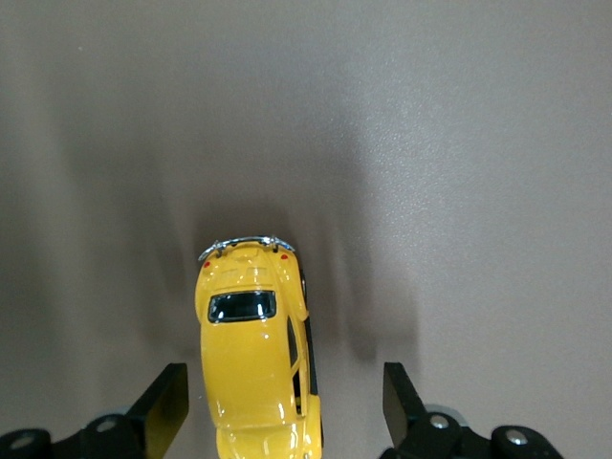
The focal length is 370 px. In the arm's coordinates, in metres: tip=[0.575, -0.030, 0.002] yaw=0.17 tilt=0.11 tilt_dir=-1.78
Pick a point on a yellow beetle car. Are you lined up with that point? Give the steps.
Yellow beetle car: pixel (258, 359)
Spot straight below the gripper: (285, 373)
Offset right in the image: about -0.007 m
Offset up in the image: about 0.019 m
Image right, in the arm's axes = (cos(yaw), sin(yaw)) = (cos(0.17), sin(0.17)) = (0.986, 0.169)
Image up, in the arm's axes = (-sin(yaw), cos(yaw)) = (-0.169, 0.986)
Move = offset right * image right + offset up * image up = -0.007 * (0.986, 0.169) + 0.019 * (-0.169, 0.986) = (-0.010, 0.018) m
Target = tip + move = (0.575, -0.030) + (-0.010, 0.018) = (0.565, -0.012) m
Length of the move = sqrt((-0.010)^2 + 0.018^2) = 0.021 m
Lined up (within 0.02 m)? 0.021 >= 0.02, so no
